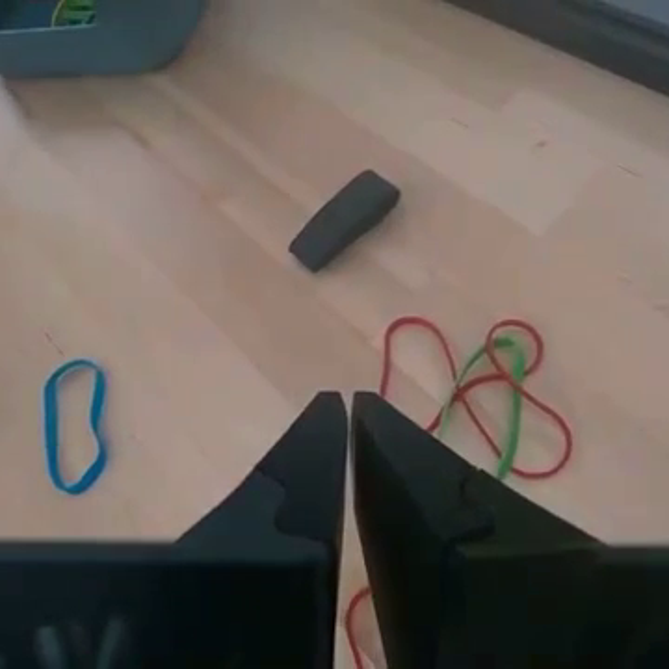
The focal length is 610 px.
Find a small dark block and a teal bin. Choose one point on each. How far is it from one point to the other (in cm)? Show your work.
Small dark block: pixel (367, 197), depth ~ 30.5 cm
Teal bin: pixel (134, 38), depth ~ 39.0 cm
Gap in the image plane ~ 18.6 cm
Depth gap = 39.0 - 30.5 = 8.5 cm
Straight-line distance = sqrt(gap in the image plane**2 + depth gap**2) = sqrt(18.6**2 + 8.5**2) = 20.5 cm
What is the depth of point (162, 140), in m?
0.393
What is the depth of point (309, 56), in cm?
38.6
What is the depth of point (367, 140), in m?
0.344
